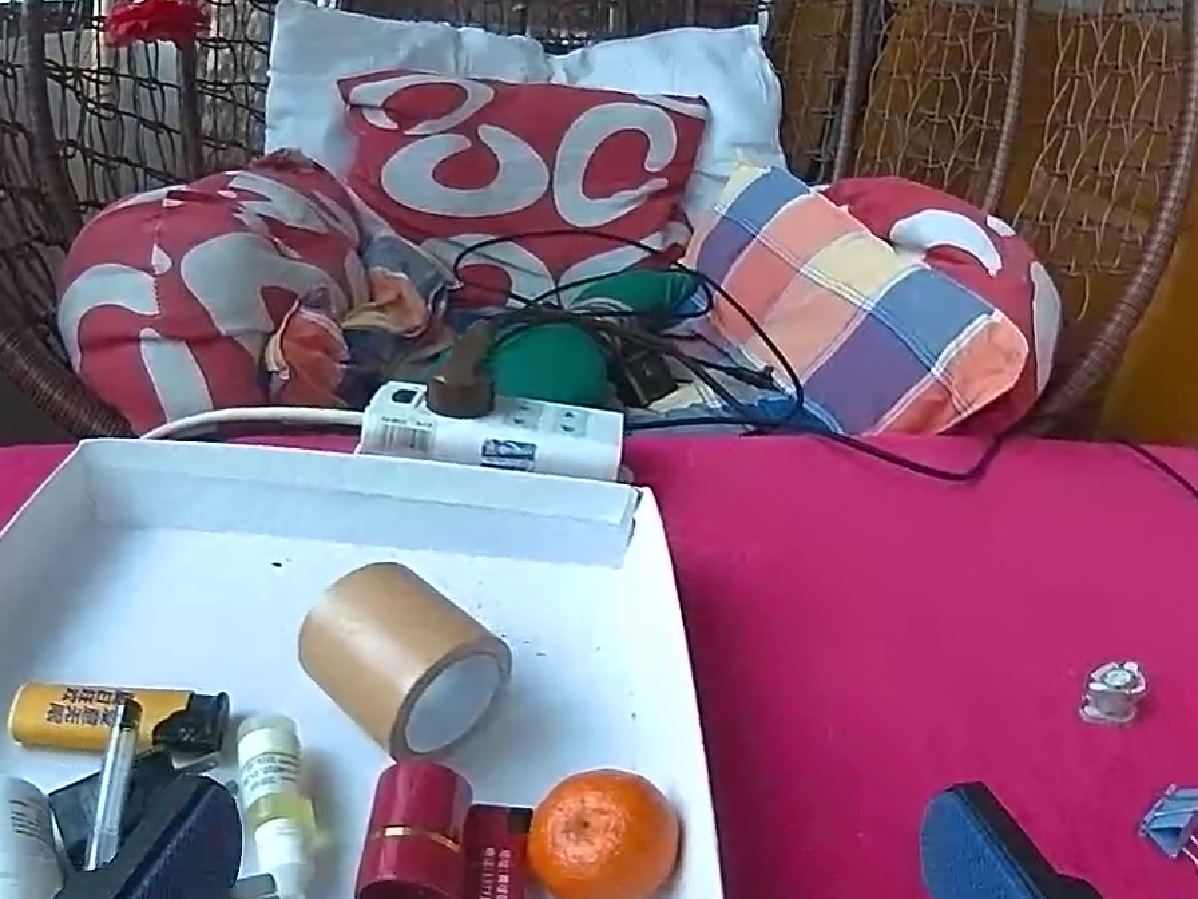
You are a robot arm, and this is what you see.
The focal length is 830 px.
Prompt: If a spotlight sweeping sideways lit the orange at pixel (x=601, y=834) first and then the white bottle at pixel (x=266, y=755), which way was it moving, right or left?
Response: Left

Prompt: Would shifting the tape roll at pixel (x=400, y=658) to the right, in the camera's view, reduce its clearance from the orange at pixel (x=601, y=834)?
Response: Yes

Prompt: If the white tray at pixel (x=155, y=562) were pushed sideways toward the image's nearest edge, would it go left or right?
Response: Left

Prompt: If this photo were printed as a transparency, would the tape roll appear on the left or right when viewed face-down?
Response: Right

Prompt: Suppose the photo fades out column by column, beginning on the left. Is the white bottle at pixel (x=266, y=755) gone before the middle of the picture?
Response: Yes

